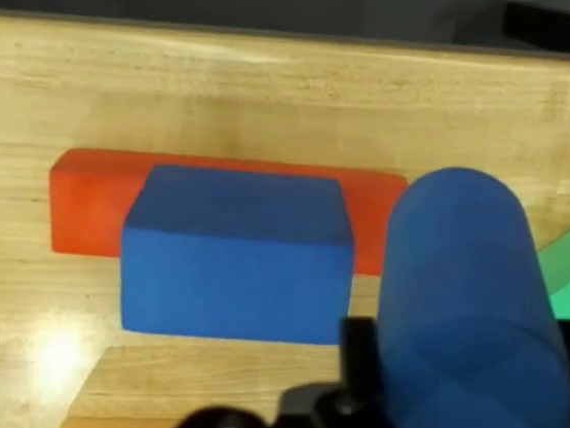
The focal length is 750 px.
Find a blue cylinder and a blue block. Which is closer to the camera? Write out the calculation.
Blue cylinder: at (475, 362), depth ~ 14.3 cm
Blue block: at (237, 237), depth ~ 23.7 cm
Compare the depths: 14.3 < 23.7
Closer: blue cylinder
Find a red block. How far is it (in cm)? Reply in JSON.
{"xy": [96, 177], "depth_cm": 29.7}
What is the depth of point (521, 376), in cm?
14.3
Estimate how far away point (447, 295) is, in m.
0.150
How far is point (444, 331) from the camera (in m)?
0.143
